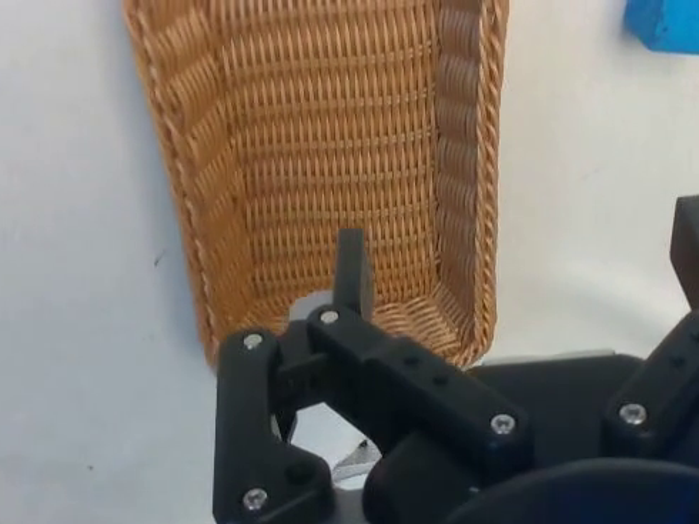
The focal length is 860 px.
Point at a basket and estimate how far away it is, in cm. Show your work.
Position in the image: (327, 159)
Endpoints: (171, 182), (495, 182)
Apparent size = 495 − 171 = 324 px
Real size ≈ 18.5 cm
Depth = focal length × real size ÷ apparent size = 860 × 18.5 ÷ 324 = 49.1 cm
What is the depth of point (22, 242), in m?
0.572
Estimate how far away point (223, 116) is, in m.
0.512
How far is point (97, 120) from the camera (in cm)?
52.5
